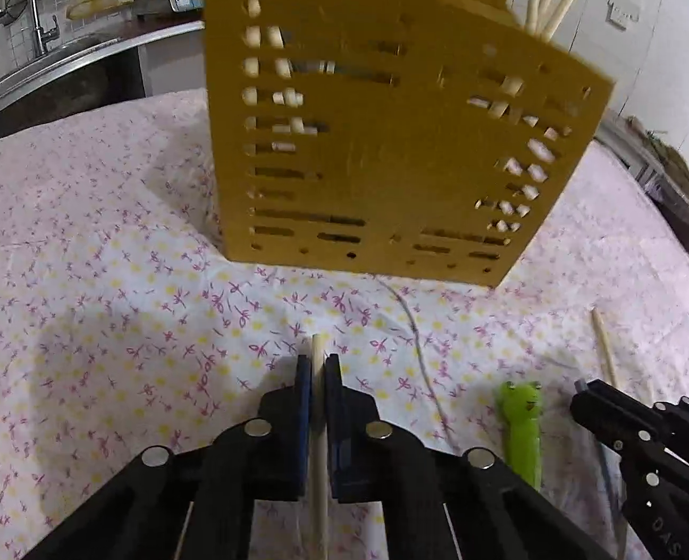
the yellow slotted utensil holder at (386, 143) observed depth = 0.096 metres.
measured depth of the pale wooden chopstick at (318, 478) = 0.097 metres.
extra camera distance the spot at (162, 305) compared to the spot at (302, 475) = 0.063 metres.
